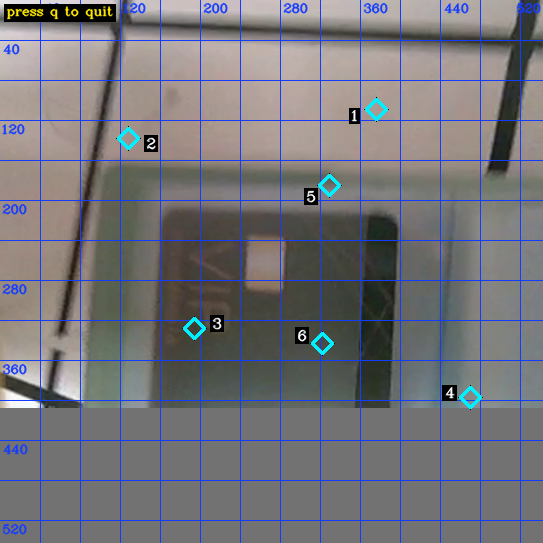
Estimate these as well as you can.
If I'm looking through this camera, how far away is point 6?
15.4 cm
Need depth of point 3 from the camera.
17.0 cm
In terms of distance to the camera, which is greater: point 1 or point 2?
Point 2
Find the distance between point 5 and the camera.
16.4 cm
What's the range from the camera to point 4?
14.2 cm
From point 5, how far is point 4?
5.2 cm
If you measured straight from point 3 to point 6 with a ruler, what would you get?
3.3 cm
